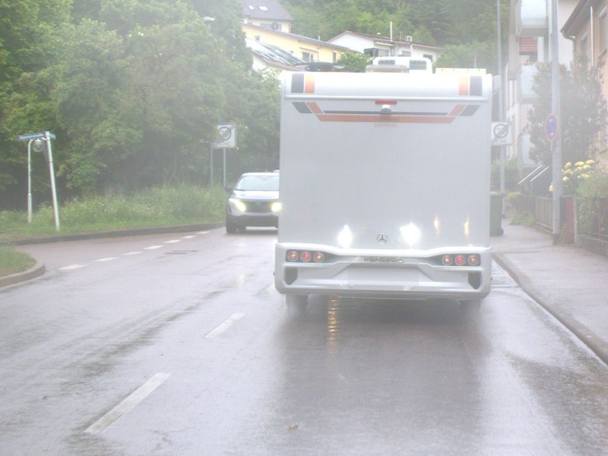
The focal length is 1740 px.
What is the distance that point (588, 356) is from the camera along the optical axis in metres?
14.6

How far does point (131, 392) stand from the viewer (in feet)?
40.0

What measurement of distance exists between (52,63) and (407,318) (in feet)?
148

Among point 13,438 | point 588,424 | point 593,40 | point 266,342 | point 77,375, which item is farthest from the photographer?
point 593,40

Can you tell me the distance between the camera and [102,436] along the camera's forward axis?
1005 cm

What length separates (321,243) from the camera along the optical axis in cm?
1757

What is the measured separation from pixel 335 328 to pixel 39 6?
45610 millimetres

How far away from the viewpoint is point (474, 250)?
689 inches

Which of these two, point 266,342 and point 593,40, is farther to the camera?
point 593,40

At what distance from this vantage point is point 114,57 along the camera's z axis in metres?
49.8

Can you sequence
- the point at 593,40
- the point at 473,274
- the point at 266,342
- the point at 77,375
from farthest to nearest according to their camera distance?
the point at 593,40 > the point at 473,274 > the point at 266,342 > the point at 77,375

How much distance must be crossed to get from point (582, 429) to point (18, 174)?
51.5 meters

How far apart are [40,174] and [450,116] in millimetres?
52876

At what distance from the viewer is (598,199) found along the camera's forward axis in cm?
3398

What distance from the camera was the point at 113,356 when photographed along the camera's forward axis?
14.2 metres

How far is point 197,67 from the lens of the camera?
49373mm

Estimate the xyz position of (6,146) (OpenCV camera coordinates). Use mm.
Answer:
(-11697, -3181, 68660)

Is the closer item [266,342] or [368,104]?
[266,342]

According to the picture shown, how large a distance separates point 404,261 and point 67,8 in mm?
47774

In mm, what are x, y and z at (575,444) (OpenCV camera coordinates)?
(1578, 1248, 10152)

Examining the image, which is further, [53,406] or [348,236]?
[348,236]

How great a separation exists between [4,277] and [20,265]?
86.7 inches

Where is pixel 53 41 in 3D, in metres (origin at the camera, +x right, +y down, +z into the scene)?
(-8.74, -6.46, 60.71)
